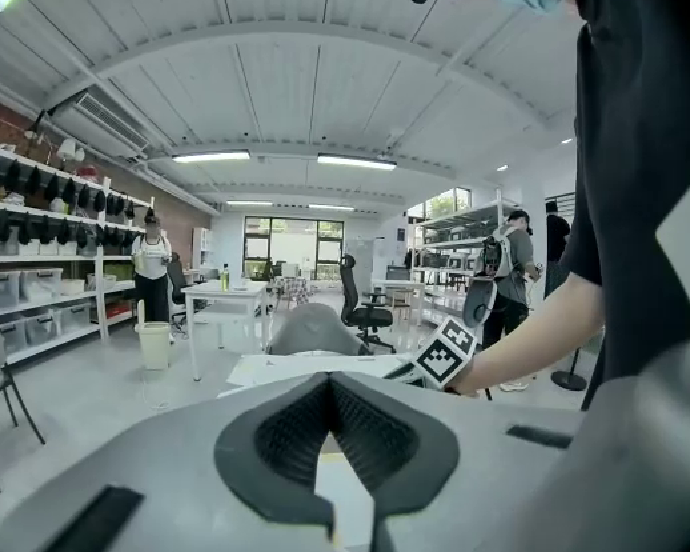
Which one is more distant from the lens: point (329, 344) or point (247, 171)?
Point (247, 171).
Which one is more distant from the lens: point (215, 331) or point (309, 271)?
Point (309, 271).
Which one is more distant from the lens: point (293, 126) or point (184, 348)?
Point (293, 126).
What depth would a depth sensor at the camera report for point (448, 182)?
12.4 feet.
